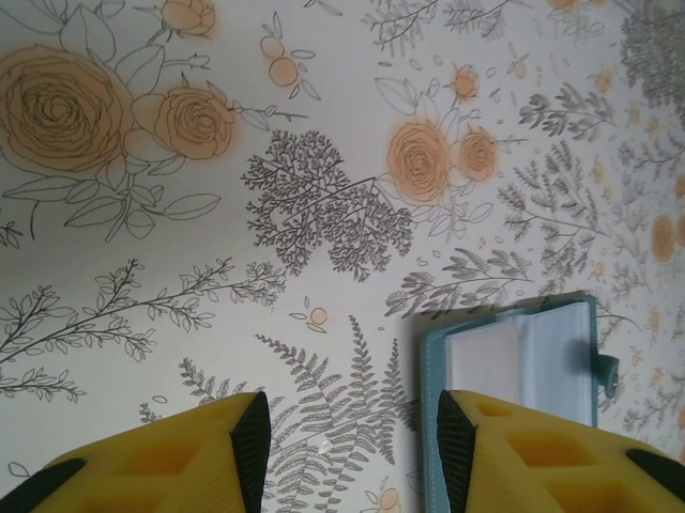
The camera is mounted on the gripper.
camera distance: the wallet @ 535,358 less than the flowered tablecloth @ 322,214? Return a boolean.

false

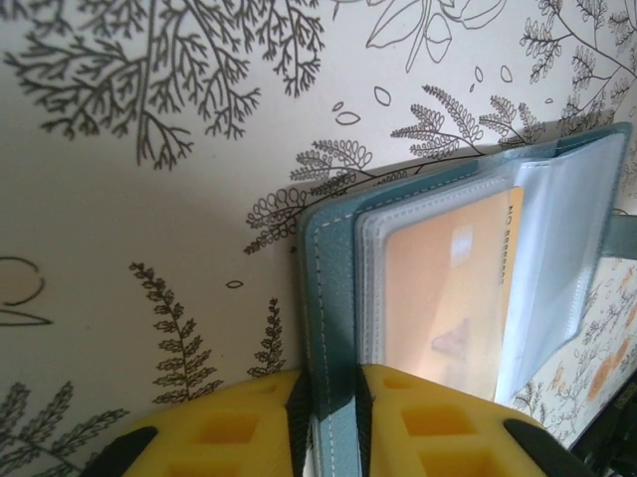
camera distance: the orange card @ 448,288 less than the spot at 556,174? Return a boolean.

true

